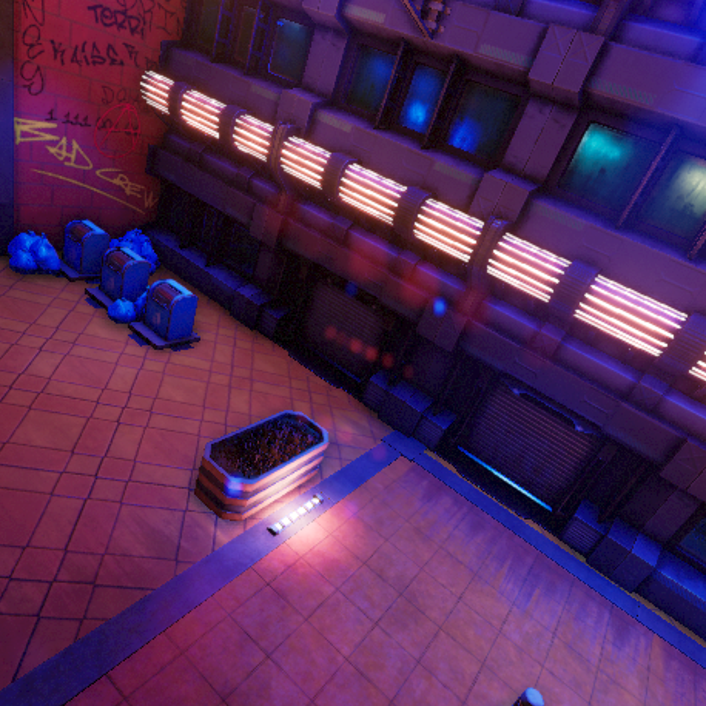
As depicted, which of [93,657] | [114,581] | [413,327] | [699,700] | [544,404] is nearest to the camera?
[93,657]

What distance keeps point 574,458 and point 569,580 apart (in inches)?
89.7

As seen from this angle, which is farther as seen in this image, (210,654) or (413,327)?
(413,327)

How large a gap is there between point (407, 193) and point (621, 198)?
3.63m

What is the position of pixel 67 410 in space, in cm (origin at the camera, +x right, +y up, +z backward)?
(-473, -98, -810)

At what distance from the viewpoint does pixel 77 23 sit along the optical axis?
1113 centimetres

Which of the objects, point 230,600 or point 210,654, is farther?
point 230,600

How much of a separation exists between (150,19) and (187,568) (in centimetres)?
1253

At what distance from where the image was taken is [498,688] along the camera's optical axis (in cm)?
624

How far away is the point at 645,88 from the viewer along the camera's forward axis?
7.54m

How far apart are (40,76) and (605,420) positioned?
44.1 feet

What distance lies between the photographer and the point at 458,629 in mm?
6839

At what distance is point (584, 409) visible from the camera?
8752 millimetres

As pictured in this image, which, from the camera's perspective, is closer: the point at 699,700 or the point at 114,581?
the point at 114,581

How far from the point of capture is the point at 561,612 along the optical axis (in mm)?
7779

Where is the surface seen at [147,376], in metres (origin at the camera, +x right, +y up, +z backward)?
(-4.03, -0.50, -9.64)

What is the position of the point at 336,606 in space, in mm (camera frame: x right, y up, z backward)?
(-220, -3482, -6527)

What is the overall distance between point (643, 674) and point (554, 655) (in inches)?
61.1

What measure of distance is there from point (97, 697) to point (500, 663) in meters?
5.03

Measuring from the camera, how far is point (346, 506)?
830cm

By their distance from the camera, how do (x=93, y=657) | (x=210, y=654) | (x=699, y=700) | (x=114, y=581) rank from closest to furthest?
(x=93, y=657), (x=210, y=654), (x=114, y=581), (x=699, y=700)

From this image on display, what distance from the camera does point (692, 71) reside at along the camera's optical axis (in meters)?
7.21

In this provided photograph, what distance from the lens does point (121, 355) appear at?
9.98 meters
